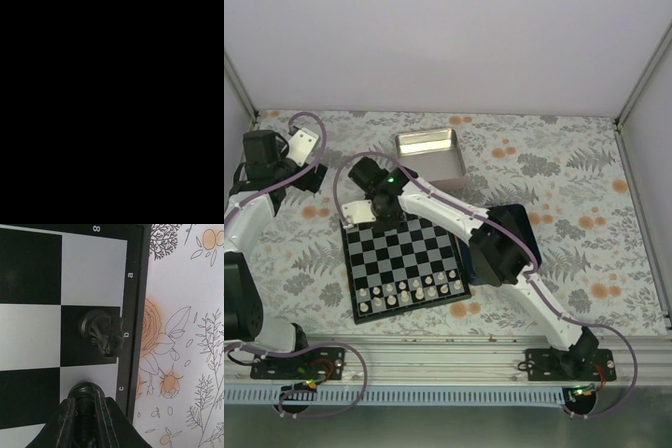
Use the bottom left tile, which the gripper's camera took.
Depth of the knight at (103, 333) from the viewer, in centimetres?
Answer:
8.4 cm
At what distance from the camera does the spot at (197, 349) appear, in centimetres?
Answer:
15.9 cm
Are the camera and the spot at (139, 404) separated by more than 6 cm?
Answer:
yes
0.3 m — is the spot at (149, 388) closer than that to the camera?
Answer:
yes
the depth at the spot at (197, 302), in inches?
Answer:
5.9 in
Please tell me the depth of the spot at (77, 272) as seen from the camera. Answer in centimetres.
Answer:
9.5 cm
